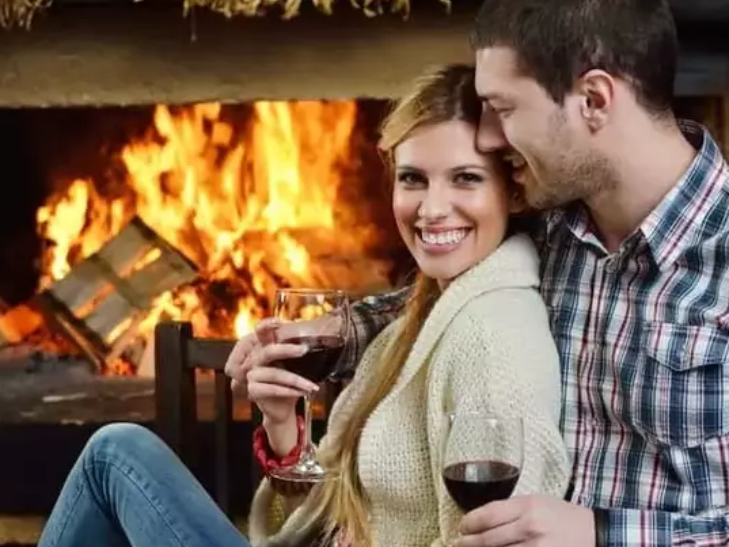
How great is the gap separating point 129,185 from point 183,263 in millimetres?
227

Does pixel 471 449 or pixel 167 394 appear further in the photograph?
pixel 167 394

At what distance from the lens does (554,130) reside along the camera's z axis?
153 centimetres

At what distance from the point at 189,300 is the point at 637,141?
4.93ft

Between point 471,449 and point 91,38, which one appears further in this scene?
point 91,38

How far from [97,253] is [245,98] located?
0.55 m

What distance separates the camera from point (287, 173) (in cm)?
295

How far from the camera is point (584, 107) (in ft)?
4.98

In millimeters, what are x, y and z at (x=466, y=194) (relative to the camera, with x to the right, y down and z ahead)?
(118, -92, 1670)

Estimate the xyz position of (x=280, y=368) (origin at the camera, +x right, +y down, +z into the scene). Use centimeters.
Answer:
(-10, 11, 173)

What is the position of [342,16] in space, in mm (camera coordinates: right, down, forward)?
(-38, -446, 2492)

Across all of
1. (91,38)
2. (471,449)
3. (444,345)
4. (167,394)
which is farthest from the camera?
(91,38)

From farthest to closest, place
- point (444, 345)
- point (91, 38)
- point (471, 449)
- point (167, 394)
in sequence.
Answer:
point (91, 38), point (167, 394), point (444, 345), point (471, 449)

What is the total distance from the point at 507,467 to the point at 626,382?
25 cm

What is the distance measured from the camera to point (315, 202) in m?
2.97

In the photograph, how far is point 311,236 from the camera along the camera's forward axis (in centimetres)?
293

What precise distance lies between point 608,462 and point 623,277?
20cm

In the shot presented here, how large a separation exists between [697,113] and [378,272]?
70cm

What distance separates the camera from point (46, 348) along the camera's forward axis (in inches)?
115

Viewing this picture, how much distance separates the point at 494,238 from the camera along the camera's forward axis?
1695mm

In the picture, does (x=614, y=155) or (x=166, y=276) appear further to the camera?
(x=166, y=276)

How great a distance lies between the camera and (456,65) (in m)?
1.74

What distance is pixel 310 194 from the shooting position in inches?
117
